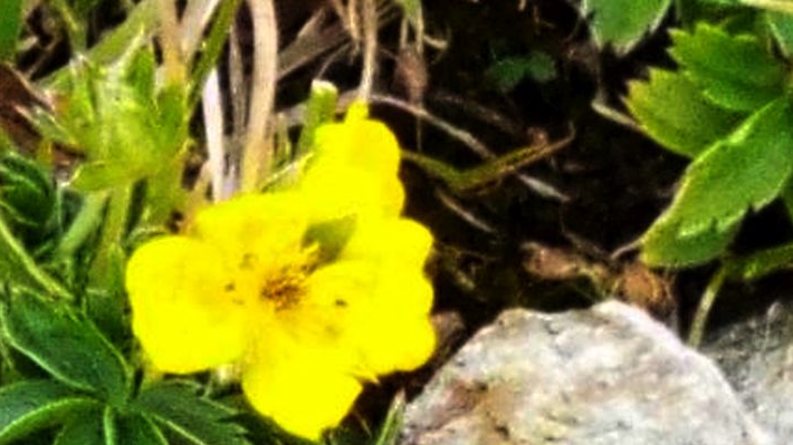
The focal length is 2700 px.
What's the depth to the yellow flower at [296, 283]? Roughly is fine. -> Around 18 cm.
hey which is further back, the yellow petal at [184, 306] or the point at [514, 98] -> The point at [514, 98] is further away.
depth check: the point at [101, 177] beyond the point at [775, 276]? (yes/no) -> no
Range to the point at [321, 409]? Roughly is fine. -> Approximately 19 cm.
